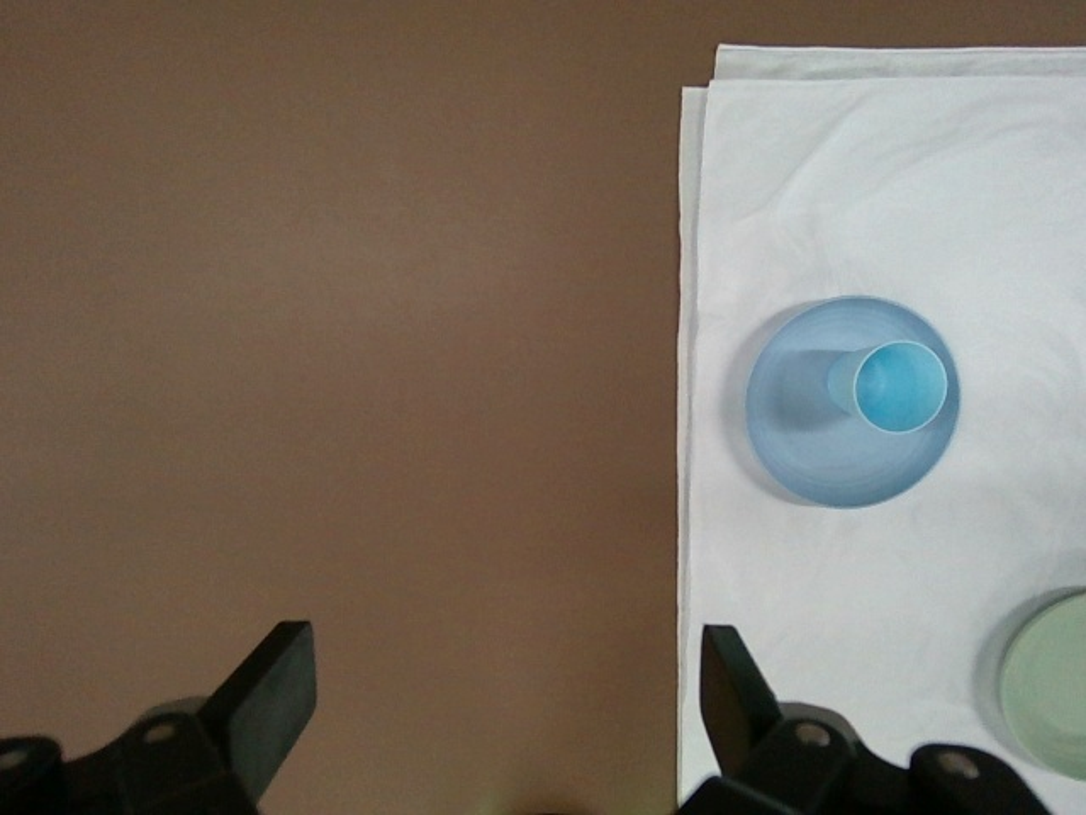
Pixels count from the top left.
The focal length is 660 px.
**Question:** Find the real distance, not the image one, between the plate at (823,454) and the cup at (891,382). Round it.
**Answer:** approx 9 centimetres

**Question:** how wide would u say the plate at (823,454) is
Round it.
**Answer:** Somewhere near 20 centimetres.

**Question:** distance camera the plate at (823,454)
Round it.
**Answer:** The plate at (823,454) sits about 62 centimetres away.

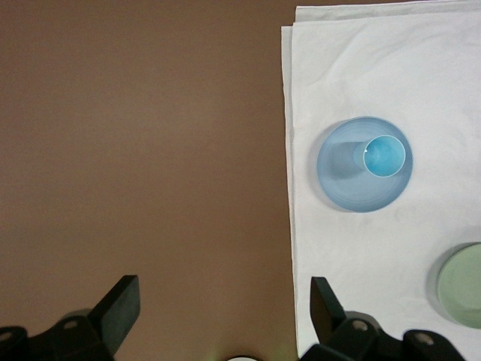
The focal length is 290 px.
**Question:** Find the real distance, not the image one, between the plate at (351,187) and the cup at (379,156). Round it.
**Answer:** approx 9 centimetres

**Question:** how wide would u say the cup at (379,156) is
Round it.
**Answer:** Somewhere near 10 centimetres.

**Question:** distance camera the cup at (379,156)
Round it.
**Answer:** The cup at (379,156) sits about 58 centimetres away.

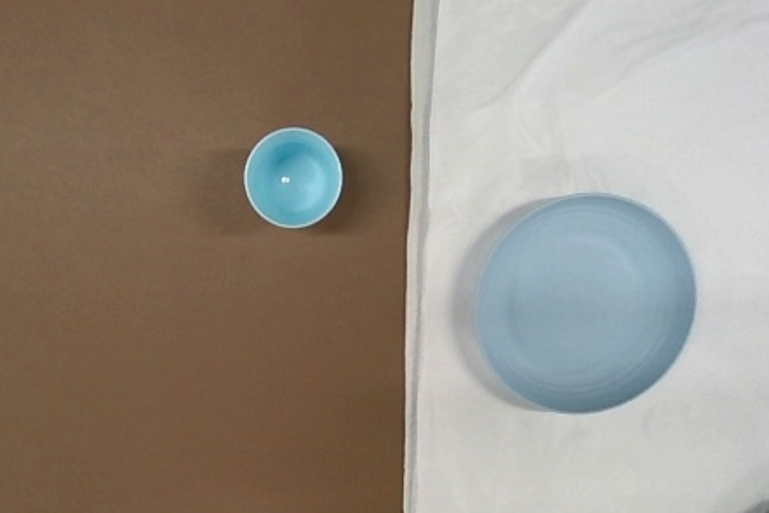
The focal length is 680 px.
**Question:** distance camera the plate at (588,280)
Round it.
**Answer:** The plate at (588,280) sits about 61 centimetres away.

